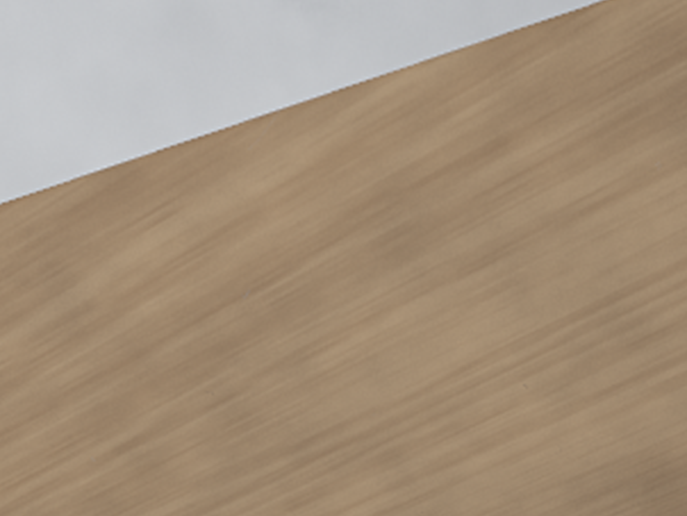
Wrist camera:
<question>i need the depth for the spot at pixel [535, 408]
[cm]</question>
<answer>Roughly 30.1 cm</answer>
<question>How much more remote from the camera is the spot at pixel [151, 369] than the spot at pixel [437, 87] (cm)?</question>
<answer>Roughly 3.9 cm</answer>
<question>What is the direct line distance between the spot at pixel [151, 369] and the spot at pixel [92, 292] (cm)?</question>
<answer>Roughly 3.8 cm</answer>
<question>How far off is the spot at pixel [330, 226] from whoever took this picture (cm)?</question>
<answer>Roughly 27.4 cm</answer>
<question>Is the spot at pixel [151, 164] less than 40 cm away from where the picture was taken? (yes/no)</question>
<answer>Yes</answer>
<question>the camera and the spot at pixel [92, 292] less than 20 cm apart? (yes/no)</question>
<answer>No</answer>
<question>Range to the spot at pixel [576, 505] (cm)?</question>
<answer>Roughly 31.8 cm</answer>
